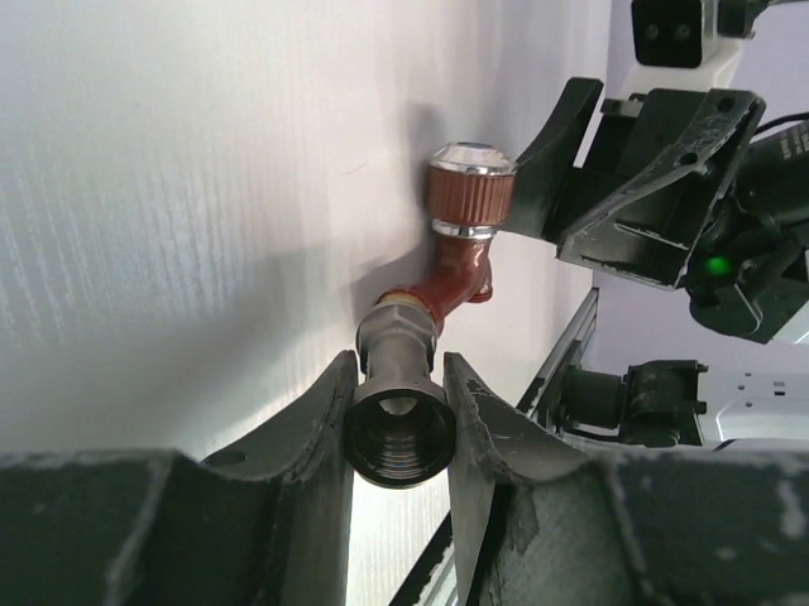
1. Suppose the picture is drawn on a screen starting at its top row. Which shows up first, the ribbed knob or the fitting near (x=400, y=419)?
(a) the fitting (b) the ribbed knob
(b) the ribbed knob
2. If someone wrongly assumed the fitting and the ribbed knob were equally far from the camera, would they underestimate or overestimate how big the ribbed knob is compared with the fitting?
(a) overestimate (b) underestimate
(b) underestimate
3. Pulling a blind down over this picture from the top, which disappears first: the fitting or the ribbed knob?
(a) the fitting (b) the ribbed knob
(b) the ribbed knob
